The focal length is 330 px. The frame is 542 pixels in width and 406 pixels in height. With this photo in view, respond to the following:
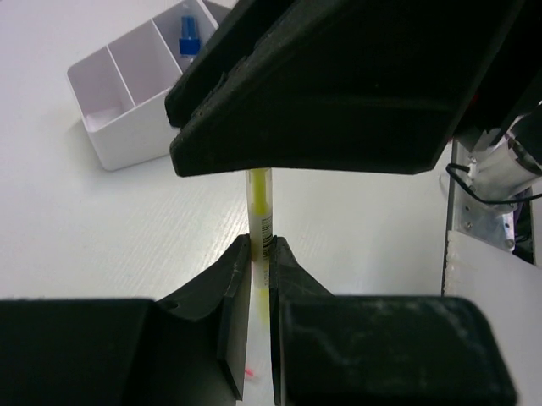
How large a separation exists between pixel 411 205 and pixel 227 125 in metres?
0.408

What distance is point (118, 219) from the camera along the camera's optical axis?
0.350 m

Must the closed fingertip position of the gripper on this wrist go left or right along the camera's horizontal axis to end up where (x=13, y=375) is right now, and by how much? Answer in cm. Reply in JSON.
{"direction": "left", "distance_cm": 1.9}

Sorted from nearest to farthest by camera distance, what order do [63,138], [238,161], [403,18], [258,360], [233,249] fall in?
[403,18], [238,161], [233,249], [258,360], [63,138]

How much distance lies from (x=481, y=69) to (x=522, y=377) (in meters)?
0.419

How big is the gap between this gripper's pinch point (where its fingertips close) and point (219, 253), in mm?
216

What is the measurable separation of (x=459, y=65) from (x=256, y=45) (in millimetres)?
55

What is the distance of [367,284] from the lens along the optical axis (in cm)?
37.6

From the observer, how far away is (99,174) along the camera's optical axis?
1.214ft

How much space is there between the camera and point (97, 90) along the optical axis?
0.375m

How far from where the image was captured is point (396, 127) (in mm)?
93

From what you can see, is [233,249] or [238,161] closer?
[238,161]

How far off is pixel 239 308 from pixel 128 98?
31.0 cm

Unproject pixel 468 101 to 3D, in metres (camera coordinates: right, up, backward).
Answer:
(0.052, 0.028, -0.087)

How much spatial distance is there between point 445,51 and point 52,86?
0.476 m

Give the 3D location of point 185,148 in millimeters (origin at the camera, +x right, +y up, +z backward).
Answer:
(-24, 16, -91)

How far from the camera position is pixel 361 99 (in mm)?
86

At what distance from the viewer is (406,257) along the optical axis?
40.3 centimetres

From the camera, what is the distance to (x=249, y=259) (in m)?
0.130

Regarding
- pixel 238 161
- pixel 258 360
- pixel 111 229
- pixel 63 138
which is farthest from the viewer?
pixel 63 138

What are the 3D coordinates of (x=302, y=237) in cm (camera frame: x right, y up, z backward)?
(3.4, -3.5, -38.7)

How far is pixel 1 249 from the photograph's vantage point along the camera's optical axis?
31.2cm

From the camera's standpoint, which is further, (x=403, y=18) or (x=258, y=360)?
(x=258, y=360)

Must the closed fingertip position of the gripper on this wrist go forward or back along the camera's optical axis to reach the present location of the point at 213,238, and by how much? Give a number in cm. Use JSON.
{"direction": "forward", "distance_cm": 21.4}

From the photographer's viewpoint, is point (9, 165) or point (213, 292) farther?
point (9, 165)

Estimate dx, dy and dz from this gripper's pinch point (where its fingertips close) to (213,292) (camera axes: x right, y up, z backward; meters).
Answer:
(-0.009, -0.006, 0.064)

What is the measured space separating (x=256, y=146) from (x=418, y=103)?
45 millimetres
